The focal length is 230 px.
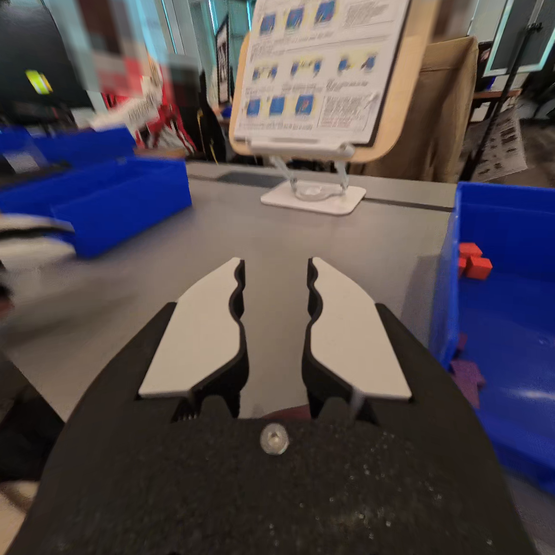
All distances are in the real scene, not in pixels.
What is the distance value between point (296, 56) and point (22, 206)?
59.4 cm

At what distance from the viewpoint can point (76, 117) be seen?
3.254 m

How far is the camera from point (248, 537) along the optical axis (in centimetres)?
3.8

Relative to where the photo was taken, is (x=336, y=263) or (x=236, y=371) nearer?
(x=236, y=371)

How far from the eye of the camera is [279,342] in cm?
25.1

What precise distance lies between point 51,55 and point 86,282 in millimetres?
4299

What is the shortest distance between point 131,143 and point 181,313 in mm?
1080

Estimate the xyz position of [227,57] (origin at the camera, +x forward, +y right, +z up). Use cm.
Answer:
(106.9, -23.2, 100.8)

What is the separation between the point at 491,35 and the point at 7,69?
6.162 m

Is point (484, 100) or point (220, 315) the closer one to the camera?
point (220, 315)

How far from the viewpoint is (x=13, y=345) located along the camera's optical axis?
0.891 ft

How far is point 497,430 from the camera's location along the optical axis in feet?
0.442

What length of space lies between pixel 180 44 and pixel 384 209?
22.631 ft

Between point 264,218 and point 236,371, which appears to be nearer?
point 236,371

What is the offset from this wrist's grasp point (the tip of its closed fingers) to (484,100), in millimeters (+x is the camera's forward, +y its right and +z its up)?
(1483, 1444, 1227)

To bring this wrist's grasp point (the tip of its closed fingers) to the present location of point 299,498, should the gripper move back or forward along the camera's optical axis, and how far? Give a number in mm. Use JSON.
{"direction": "back", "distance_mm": 102}

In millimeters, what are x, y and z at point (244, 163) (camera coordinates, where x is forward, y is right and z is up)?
(2893, -415, 1417)

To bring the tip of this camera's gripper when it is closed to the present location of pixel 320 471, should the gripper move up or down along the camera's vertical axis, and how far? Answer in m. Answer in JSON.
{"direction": "down", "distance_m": 0.047}

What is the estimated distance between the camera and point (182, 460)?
0.046 m

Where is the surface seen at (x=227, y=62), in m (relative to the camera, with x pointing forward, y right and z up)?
(1.076, -0.232, 0.995)

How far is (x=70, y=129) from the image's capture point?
77.2 cm

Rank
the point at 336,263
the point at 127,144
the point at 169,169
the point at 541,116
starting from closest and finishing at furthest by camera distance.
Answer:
1. the point at 336,263
2. the point at 169,169
3. the point at 127,144
4. the point at 541,116

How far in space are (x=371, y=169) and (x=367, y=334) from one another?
1.784 meters

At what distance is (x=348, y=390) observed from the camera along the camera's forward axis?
63 mm

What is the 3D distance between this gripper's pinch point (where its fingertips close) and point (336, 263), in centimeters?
23.1

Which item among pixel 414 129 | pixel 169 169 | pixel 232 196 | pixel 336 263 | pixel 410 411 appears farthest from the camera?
pixel 414 129

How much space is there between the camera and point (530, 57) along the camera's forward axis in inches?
42.78
